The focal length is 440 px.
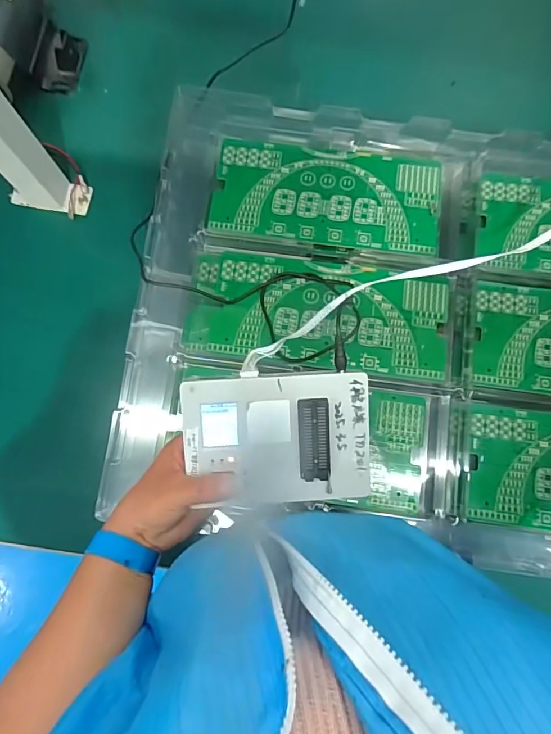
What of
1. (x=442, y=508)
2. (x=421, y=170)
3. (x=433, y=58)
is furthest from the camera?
(x=433, y=58)

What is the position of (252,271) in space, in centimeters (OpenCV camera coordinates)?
(-2.5, -10.1, 46.2)

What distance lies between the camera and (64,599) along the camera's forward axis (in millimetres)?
331

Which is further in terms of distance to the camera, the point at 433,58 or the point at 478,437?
the point at 433,58

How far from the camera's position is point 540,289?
461 millimetres

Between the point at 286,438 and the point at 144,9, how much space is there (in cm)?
64.3

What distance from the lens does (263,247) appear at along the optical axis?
468mm

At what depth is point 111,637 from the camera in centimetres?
32.5

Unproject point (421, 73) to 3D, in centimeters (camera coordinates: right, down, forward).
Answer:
(19.4, -38.8, 57.9)

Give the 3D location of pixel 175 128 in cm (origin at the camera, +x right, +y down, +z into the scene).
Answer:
(-11.2, -26.6, 48.9)

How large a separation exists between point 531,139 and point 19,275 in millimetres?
1150

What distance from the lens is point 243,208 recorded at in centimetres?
47.0

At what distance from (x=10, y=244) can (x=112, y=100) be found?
0.549 meters

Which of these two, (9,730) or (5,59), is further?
(5,59)

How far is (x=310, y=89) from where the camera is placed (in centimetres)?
59.0

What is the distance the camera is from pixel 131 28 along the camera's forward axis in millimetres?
608

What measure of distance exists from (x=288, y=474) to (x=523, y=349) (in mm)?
283

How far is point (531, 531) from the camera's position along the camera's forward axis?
418 mm

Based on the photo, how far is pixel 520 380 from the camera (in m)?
0.444

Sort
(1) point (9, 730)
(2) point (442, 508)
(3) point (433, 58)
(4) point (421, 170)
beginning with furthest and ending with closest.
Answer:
(3) point (433, 58), (4) point (421, 170), (2) point (442, 508), (1) point (9, 730)

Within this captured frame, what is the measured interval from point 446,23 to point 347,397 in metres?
0.522

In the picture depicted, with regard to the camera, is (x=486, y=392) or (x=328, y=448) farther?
(x=486, y=392)

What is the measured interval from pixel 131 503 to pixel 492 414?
13.88 inches
